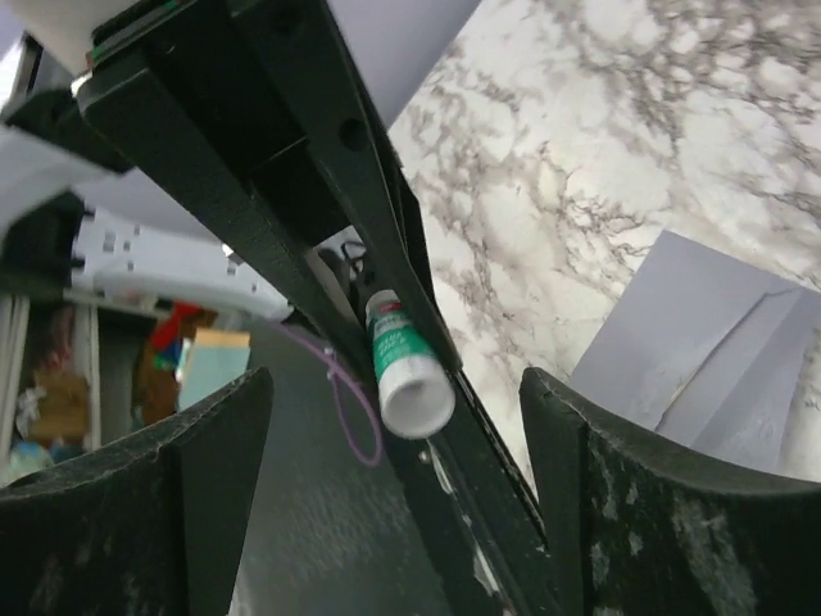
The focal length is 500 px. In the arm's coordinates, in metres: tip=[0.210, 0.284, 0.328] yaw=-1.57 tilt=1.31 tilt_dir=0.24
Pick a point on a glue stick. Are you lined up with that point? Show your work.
Glue stick: at (417, 398)
Going straight down, the gripper lands at: (394, 377)
Error right in the picture ≈ 0.012 m
Error up in the picture ≈ -0.008 m
Picture right, in the arm's axes = (cos(yaw), sin(yaw)) = (cos(-1.57), sin(-1.57)) = (0.001, -1.000)
Picture up, in the arm's axes = (-sin(yaw), cos(yaw)) = (1.000, 0.001)
Move = error right * picture right + error up * picture up = 0.012 * (0.001, -1.000) + (-0.008) * (1.000, 0.001) = (-0.008, -0.012) m
Target = tip + move = (0.210, 0.284) + (-0.008, -0.012) = (0.202, 0.272) m
Length of the move = sqrt((-0.008)^2 + (-0.012)^2) = 0.014 m
Lined up (within 0.02 m)? 0.014 < 0.02, so yes
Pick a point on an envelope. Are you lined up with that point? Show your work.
Envelope: at (694, 358)
Going straight down, the gripper lands at: (394, 377)
Error right in the picture ≈ 0.007 m
Error up in the picture ≈ 0.062 m
Picture right, in the arm's axes = (cos(yaw), sin(yaw)) = (cos(-1.57), sin(-1.57)) = (0.001, -1.000)
Picture up, in the arm's axes = (-sin(yaw), cos(yaw)) = (1.000, 0.001)
Move = error right * picture right + error up * picture up = 0.007 * (0.001, -1.000) + 0.062 * (1.000, 0.001) = (0.062, -0.007) m
Target = tip + move = (0.210, 0.284) + (0.062, -0.007) = (0.272, 0.277) m
Length of the move = sqrt(0.062^2 + (-0.007)^2) = 0.062 m
Lined up (within 0.02 m)? 0.062 >= 0.02, so no
